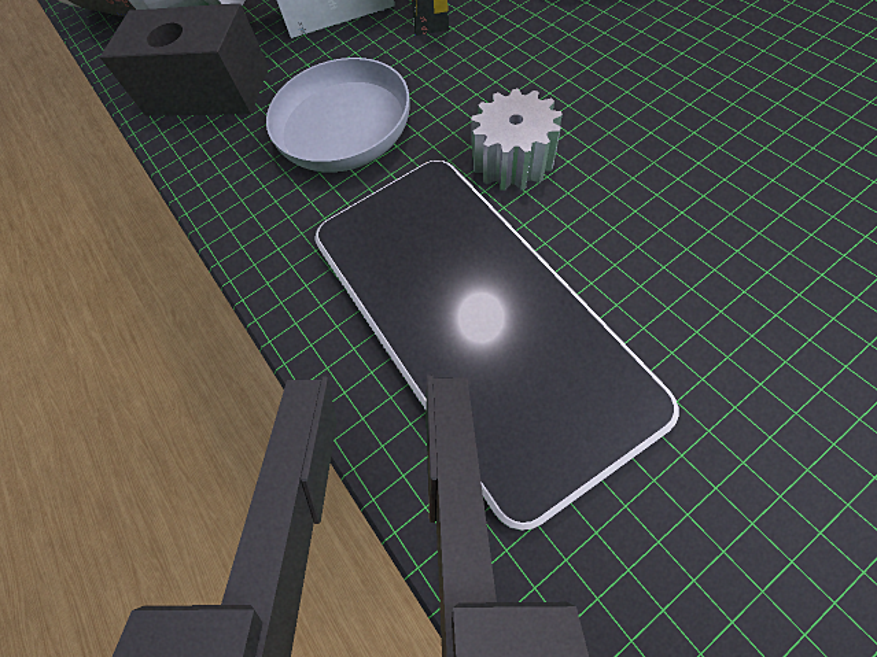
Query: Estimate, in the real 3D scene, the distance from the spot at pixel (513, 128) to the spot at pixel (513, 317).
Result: 0.08 m
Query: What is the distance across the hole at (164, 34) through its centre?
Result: 0.02 m
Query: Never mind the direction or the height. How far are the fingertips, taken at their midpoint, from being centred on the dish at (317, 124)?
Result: 0.16 m
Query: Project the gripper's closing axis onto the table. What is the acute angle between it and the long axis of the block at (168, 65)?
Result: 8°
